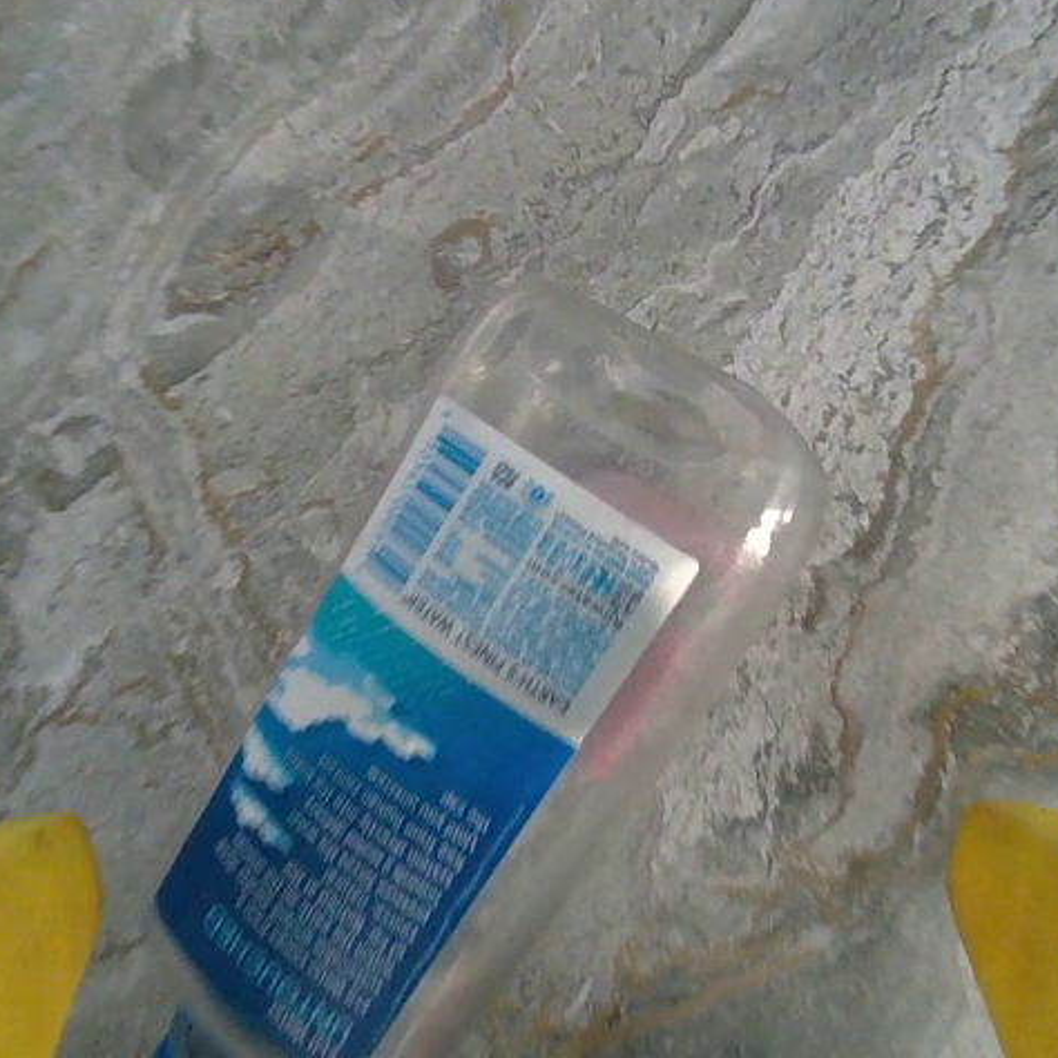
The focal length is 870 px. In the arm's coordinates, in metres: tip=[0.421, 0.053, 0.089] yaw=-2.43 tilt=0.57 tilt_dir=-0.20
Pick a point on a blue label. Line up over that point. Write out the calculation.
Blue label: at (447, 746)
Where the gripper would land: (576, 802)
Gap right in the picture ≈ -0.017 m
Gap up in the picture ≈ 0.006 m
Picture right, in the arm's axes = (cos(yaw), sin(yaw)) = (cos(-2.43), sin(-2.43)) = (-0.757, -0.653)
Picture up, in the arm's axes = (-sin(yaw), cos(yaw)) = (0.653, -0.757)
Move = gap right × picture right + gap up × picture up = -0.017 × (-0.757, -0.653) + 0.006 × (0.653, -0.757) = (0.017, 0.007) m
Target = tip + move = (0.421, 0.053) + (0.017, 0.007) = (0.438, 0.060) m
Distance to move = √(0.017² + 0.007²) = 0.018 m
Lined up before the move (within 0.02 m)? 0.018 < 0.02, so yes
